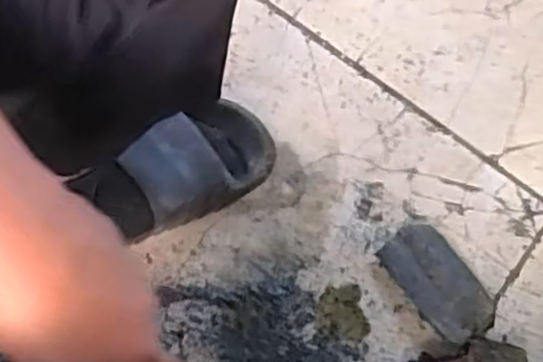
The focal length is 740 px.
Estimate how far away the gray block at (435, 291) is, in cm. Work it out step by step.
Edges: (397, 230), (483, 335)
Actual span ≈ 12.9 cm
Span in pixels = √((483 - 397)² + (335 - 230)²) = 136 px
Depth = focal length × actual span / span in pixels = 740 × 12.9 / 136 = 70.2 cm
